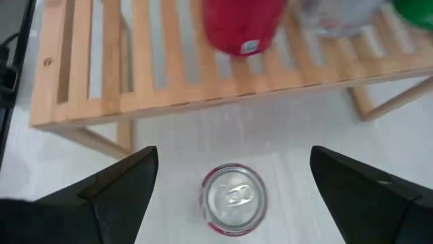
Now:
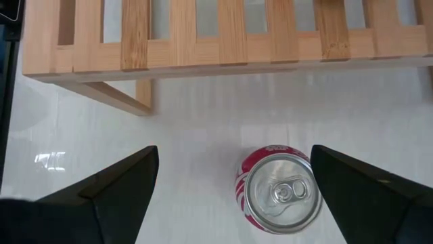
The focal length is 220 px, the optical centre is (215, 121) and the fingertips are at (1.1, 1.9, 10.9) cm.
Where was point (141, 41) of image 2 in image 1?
[116, 95]
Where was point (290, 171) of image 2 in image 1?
[237, 181]
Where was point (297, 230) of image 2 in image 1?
[248, 227]
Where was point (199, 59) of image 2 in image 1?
[156, 103]
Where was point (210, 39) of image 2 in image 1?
[163, 90]
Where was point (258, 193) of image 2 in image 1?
[214, 201]
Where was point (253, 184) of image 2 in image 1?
[210, 194]
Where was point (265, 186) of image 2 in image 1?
[219, 195]
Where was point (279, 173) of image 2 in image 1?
[228, 183]
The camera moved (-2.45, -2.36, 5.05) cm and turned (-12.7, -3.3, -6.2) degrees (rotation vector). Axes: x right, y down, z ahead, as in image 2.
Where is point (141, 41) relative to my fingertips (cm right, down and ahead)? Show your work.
Match in image 1: (116, 95)
Lens distortion: small
With the camera's turn undone = (116, 95) rotated by (12.7, 3.3, 6.2) degrees = (132, 34)
Shift in x = 132 - 141 = -9 px, too small to triangulate
Depth ~ 12.0 cm
Right of the camera = (x - centre x) * depth / focal length = (141 - 215) * 12.0 / 220 = -4.0 cm
Down from the camera = (y - centre y) * depth / focal length = (41 - 121) * 12.0 / 220 = -4.4 cm
Offset = (right, down, depth) - fingertips = (-4.0, -4.4, 12.0) - (1.1, 1.9, 10.9) = (-5.1, -6.3, 1.1) cm
Between the fingers? no
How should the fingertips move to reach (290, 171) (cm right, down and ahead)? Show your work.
Match in image 1: (237, 181)
Lens distortion: small
With the camera's turn undone = (237, 181) rotated by (12.7, 3.3, 6.2) degrees = (245, 134)
Shift in x = 245 - 290 = -45 px
Pixels from centre = 245 - 215 = 30 px
Depth = (focal length * move right - pixels from centre * move ahead) / shift = (220 * (-2.45) - 30 * 5.05) / (-45) = (-539 - 151.5) / (-45) = -690.5 / (-45) = 15.3 cm
Right of the camera = (x - centre x) * depth / focal length = (290 - 215) * 15.3 / 220 = 5.2 cm
Down from the camera = (y - centre y) * depth / focal length = (171 - 121) * 15.3 / 220 = 3.5 cm
Offset = (right, down, depth) - fingertips = (5.2, 3.5, 15.3) - (1.1, 1.9, 10.9) = (4.1, 1.6, 4.4) cm
Between the fingers? no
